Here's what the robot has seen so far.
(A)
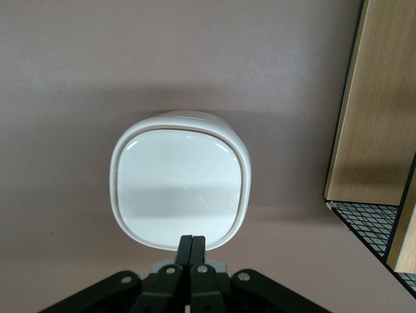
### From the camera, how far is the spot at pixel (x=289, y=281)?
approx. 41.5 cm

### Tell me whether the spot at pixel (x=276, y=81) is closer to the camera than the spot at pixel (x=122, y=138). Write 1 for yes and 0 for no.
0

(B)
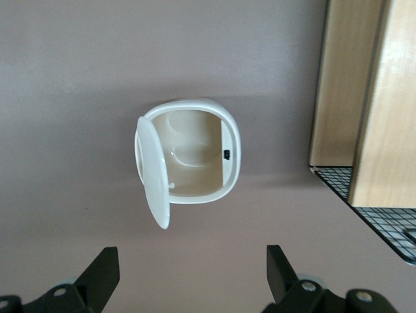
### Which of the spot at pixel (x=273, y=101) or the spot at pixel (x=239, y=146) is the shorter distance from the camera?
the spot at pixel (x=239, y=146)

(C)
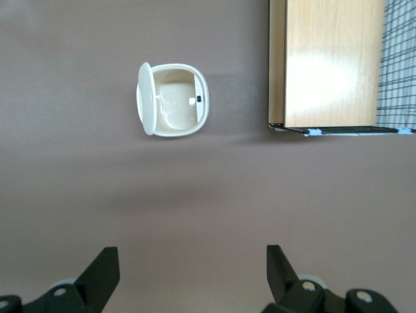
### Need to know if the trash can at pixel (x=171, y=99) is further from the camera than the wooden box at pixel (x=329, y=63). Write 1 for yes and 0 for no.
1

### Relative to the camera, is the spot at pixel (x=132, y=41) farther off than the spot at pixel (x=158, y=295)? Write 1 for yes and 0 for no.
0

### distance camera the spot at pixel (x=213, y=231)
approx. 63.6 cm

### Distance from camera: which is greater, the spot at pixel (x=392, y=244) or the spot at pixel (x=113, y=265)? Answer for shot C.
the spot at pixel (x=392, y=244)

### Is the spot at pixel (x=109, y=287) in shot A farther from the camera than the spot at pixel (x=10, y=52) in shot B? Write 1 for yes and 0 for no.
0

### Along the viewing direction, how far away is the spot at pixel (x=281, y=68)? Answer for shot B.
approx. 40.3 cm

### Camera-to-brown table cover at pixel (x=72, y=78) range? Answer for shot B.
approx. 41.8 cm

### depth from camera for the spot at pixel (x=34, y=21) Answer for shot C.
approx. 57.1 cm

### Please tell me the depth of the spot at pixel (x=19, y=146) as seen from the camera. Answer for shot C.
approx. 61.9 cm

